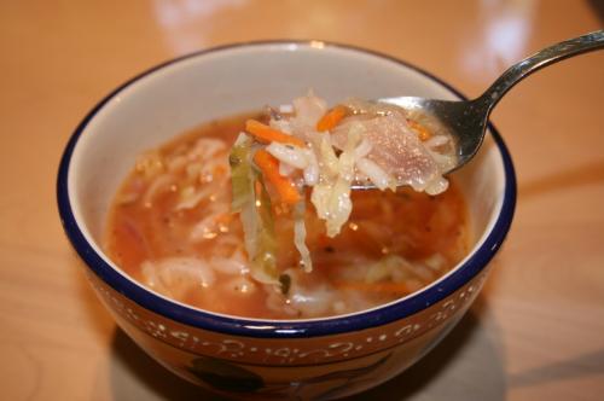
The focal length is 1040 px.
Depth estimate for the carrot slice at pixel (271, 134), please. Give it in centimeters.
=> 33.1
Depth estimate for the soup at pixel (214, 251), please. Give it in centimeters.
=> 37.8
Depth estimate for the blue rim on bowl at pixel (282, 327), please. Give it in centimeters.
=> 28.6
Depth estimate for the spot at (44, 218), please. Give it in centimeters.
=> 41.9
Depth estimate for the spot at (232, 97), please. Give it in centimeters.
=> 42.7
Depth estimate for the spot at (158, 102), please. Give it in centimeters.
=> 40.2
